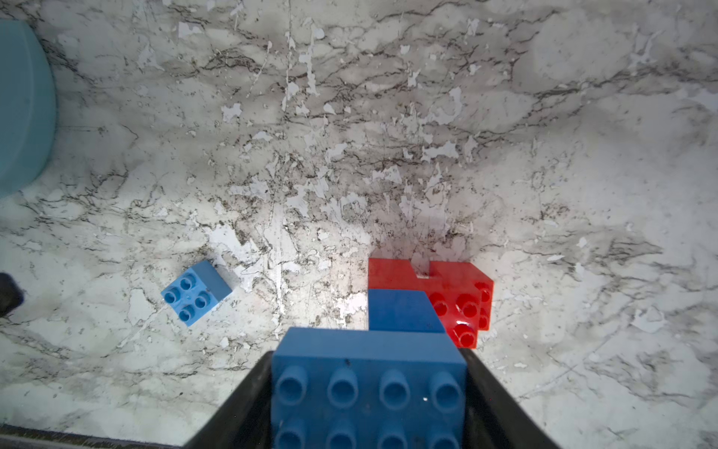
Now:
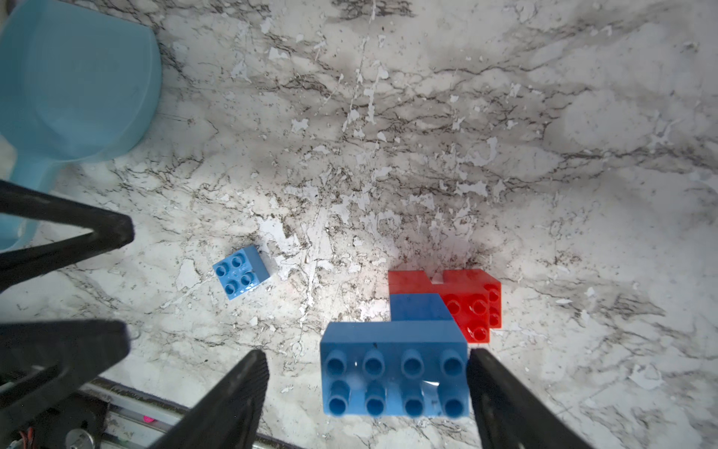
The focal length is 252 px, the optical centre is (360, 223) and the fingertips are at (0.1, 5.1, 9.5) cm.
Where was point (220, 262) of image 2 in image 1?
[169, 287]
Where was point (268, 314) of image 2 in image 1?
[238, 331]
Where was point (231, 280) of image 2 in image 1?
[186, 305]
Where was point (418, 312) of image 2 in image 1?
[401, 314]
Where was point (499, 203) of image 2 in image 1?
[472, 163]
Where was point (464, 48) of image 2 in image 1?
out of view
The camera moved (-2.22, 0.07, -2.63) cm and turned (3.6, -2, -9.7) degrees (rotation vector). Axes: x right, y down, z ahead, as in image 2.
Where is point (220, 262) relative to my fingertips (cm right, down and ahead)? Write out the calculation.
Same point in image 1: (169, 287)
Lens distortion: small
Without the rotation = (169, 287) rotated by (-3.6, 2, 9.7) degrees = (171, 270)
Parallax in x = 171 - 220 = -49 px
Pixels from centre = 171 - 360 = -189 px
Depth = (focal length × move right - pixels from centre × move ahead) / parallax = (252 × (-2.22) - (-189) × (-2.63)) / (-49) = (-559.44 - 497.07) / (-49) = -1056.51 / (-49) = 21.6 cm
Right of the camera ≈ -12.1 cm
Down from the camera ≈ 3.1 cm
From the fingertips = (right, down, depth) - fingertips = (-12.1, 3.1, 21.6) - (0.1, 5.1, 9.5) = (-12.2, -2.0, 12.1) cm
Between the fingers? no
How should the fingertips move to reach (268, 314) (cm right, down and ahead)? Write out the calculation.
Same point in image 1: (238, 331)
Lens distortion: small
Without the rotation = (238, 331) rotated by (-3.6, 2, 9.7) degrees = (228, 326)
Parallax in x = 228 - 268 = -40 px
Pixels from centre = 228 - 360 = -132 px
Depth = (focal length × move right - pixels from centre × move ahead) / parallax = (252 × (-2.22) - (-132) × (-2.63)) / (-40) = (-559.44 - 347.16) / (-40) = -906.6 / (-40) = 22.7 cm
Right of the camera ≈ -8.3 cm
Down from the camera ≈ 7.6 cm
From the fingertips = (right, down, depth) - fingertips = (-8.3, 7.6, 22.7) - (0.1, 5.1, 9.5) = (-8.4, 2.5, 13.2) cm
Between the fingers? no
